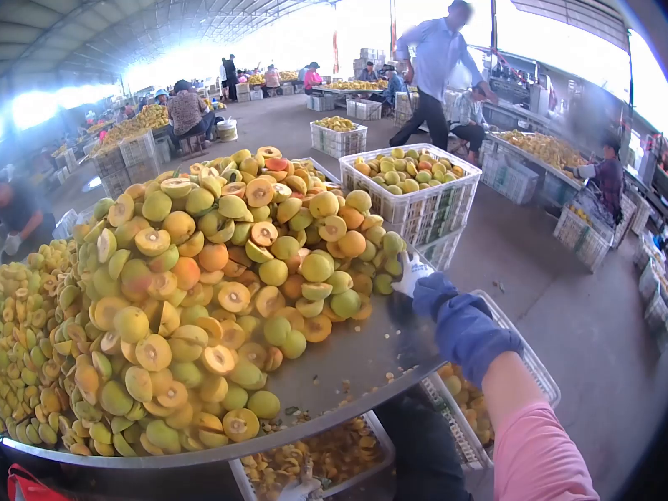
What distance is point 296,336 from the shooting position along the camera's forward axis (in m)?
0.49

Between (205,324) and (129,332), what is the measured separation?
0.14 metres

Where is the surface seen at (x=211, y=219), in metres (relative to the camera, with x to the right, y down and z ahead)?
(-0.236, -0.060, 0.454)

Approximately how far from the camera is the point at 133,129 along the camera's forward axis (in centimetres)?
239.3

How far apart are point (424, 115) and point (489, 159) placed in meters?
0.81

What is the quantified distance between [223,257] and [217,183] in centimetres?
15.4

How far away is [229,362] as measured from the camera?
40.7 centimetres

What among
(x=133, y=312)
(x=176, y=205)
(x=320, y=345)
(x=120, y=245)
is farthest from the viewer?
(x=320, y=345)

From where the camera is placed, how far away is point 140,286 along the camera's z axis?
350mm

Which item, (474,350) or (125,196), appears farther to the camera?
(125,196)

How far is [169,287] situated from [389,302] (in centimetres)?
51.7

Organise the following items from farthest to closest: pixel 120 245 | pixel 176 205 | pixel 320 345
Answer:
pixel 320 345 → pixel 176 205 → pixel 120 245

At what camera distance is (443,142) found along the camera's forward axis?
68.47 inches

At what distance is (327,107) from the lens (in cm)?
441.5

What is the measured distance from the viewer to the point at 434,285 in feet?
1.53

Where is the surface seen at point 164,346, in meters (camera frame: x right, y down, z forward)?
(-0.273, 0.161, 0.333)

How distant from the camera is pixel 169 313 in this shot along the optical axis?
14.40 inches

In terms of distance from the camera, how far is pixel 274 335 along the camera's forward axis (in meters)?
0.48

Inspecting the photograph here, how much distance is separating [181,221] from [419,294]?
1.577 feet

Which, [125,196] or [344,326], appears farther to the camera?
[344,326]

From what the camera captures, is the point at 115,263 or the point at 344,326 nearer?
the point at 115,263

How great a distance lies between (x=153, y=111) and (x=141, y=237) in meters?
3.63

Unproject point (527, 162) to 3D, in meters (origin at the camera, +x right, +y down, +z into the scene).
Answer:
(1.782, -0.774, 1.748)
